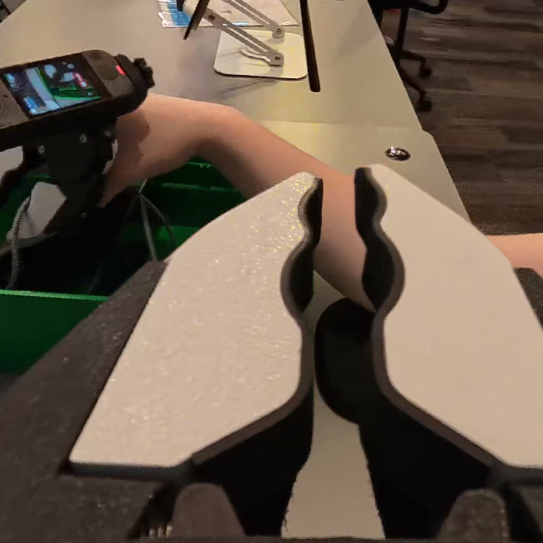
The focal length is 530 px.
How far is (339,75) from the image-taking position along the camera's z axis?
37.71 inches

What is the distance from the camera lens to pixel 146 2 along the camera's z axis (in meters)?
1.178

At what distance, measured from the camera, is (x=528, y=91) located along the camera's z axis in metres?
2.463

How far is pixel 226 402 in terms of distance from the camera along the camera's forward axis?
0.244 feet

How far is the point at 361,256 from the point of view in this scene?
425 millimetres

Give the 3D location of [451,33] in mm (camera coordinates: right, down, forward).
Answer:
(1118, -1477, 3014)

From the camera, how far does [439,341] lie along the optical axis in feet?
0.259

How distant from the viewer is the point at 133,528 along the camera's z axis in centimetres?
6.4

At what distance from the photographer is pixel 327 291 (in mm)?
521

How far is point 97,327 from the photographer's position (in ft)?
0.287
